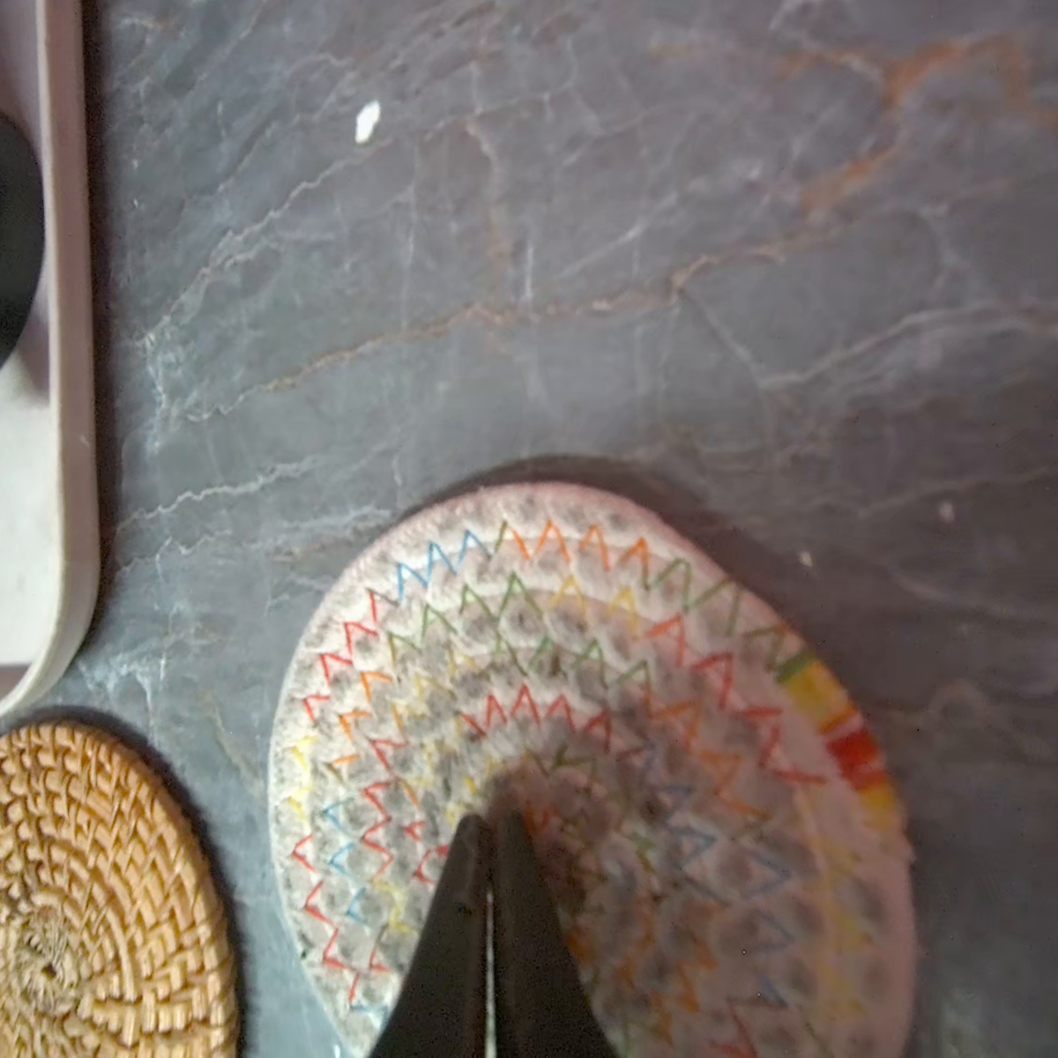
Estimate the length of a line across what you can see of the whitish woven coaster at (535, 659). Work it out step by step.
True size ≈ 10.1 cm
Opposite edges: (271, 771), (884, 771)
Size in the image = 884 − 271 = 613 px
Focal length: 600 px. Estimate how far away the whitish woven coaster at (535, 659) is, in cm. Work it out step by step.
Depth = focal length × true size ÷ size in the image = 600 × 10.1 ÷ 613 = 9.9 cm
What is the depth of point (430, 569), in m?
0.102
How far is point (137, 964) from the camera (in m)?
0.129
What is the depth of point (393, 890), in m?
0.104
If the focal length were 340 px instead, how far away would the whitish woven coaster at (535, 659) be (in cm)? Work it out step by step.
Depth = focal length × true size ÷ size in the image = 340 × 10.1 ÷ 613 = 5.6 cm
